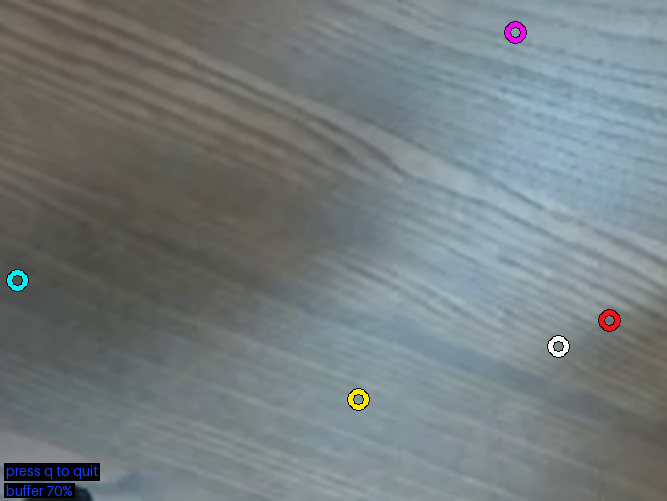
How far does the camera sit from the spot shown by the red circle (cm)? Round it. 43 centimetres
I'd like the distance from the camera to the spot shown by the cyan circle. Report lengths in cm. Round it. 43 centimetres
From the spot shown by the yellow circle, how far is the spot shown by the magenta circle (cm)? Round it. 17 centimetres
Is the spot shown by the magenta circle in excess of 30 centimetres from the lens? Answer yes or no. yes
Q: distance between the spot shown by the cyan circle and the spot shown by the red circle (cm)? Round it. 23 centimetres
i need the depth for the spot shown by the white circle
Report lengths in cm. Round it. 43 centimetres
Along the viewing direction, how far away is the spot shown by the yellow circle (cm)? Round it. 44 centimetres
